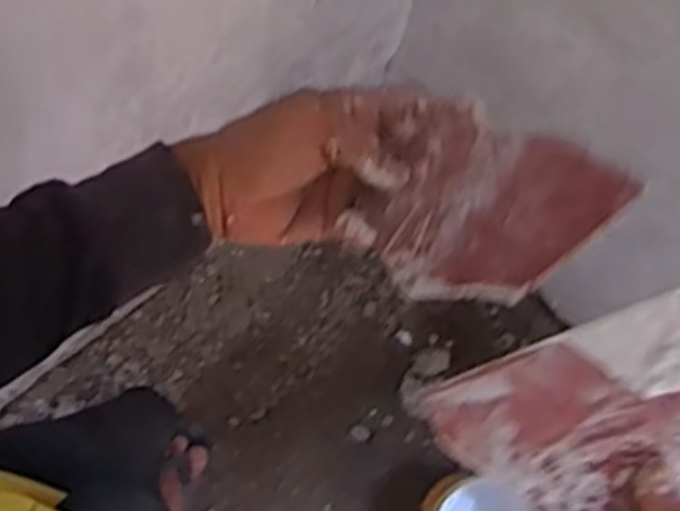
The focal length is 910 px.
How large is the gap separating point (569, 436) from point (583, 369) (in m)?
0.04

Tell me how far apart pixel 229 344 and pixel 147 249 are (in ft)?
3.29

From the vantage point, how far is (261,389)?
146.4cm

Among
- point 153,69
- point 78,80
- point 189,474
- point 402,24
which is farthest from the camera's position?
point 189,474

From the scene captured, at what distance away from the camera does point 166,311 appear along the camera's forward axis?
1.46 metres

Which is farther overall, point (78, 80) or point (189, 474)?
point (189, 474)

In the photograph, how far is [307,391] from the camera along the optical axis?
4.814 feet

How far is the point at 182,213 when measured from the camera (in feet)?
1.59

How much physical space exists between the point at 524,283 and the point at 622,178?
0.07 m

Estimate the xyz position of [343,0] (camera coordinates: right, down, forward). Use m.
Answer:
(0.003, -0.273, 0.976)

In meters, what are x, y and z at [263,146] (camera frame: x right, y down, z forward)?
(-0.041, -0.058, 0.483)

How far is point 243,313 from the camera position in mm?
1484

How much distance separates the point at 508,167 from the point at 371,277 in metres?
1.04

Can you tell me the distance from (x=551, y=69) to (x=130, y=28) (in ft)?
1.54

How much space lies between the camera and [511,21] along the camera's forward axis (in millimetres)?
968

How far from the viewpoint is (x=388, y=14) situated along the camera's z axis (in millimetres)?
1113

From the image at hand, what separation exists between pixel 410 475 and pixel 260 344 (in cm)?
31.6

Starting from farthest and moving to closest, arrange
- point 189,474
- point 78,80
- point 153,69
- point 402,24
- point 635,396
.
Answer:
1. point 189,474
2. point 402,24
3. point 153,69
4. point 78,80
5. point 635,396

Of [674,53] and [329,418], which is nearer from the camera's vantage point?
[674,53]

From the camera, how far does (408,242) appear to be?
0.48 metres

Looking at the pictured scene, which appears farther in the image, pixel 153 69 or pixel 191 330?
pixel 191 330

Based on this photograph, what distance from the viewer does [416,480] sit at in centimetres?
142.7

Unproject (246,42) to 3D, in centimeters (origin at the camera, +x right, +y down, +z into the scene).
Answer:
(-9.3, -21.1, 90.1)
